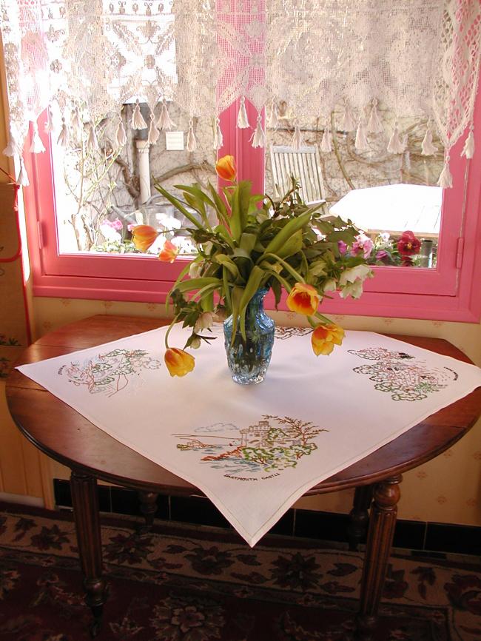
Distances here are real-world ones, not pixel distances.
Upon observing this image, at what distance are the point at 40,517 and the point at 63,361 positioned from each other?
34.0 inches

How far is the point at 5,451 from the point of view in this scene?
6.96 feet

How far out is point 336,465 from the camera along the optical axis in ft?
3.51

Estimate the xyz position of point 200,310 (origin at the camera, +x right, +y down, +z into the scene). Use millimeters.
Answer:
(-85, -21, 1267)

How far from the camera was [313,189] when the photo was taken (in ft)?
5.75

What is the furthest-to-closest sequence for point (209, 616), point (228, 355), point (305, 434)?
point (209, 616), point (228, 355), point (305, 434)

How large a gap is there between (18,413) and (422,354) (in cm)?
101

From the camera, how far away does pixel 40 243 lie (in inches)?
76.0

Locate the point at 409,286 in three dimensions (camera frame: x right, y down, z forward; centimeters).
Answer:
(50, -10, 177)

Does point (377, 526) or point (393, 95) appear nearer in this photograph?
point (377, 526)

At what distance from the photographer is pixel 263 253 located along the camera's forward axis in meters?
1.28

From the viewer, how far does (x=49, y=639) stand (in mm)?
1588

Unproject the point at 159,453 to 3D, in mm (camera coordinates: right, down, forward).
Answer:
(-149, 245, 1106)

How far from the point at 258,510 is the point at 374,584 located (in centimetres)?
54

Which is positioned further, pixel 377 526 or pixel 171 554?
pixel 171 554

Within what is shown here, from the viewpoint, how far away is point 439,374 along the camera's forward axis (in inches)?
56.9

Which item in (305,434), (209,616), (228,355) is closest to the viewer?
(305,434)

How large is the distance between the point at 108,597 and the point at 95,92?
1406 mm

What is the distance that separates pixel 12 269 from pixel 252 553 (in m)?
1.19

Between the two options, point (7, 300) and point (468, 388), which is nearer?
point (468, 388)

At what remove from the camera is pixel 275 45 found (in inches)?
59.7

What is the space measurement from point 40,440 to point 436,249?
1213 millimetres

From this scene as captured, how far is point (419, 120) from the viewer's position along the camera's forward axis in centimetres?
162
